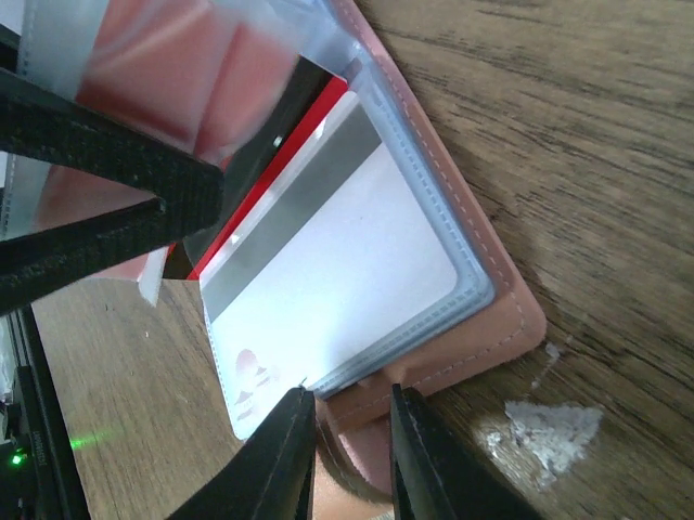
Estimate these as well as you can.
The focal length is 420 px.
Q1. Say whether the surface at (621, 407) is located less than 1 inch from the camera that shot this.
A1. No.

Q2. Say whether the surface at (440, 187) is located less than 1 inch from the camera that shot this.
A2. No.

Q3. Say whether the surface at (231, 384) is located less than 4 inches from the camera that shot this.
A3. No.

Q4. Say whether the surface at (467, 44) is located less than 5.6 inches from the camera that shot this.
A4. Yes.

Q5. Say whether the surface at (523, 206) is located less than 2 inches from the camera that shot this.
A5. No.

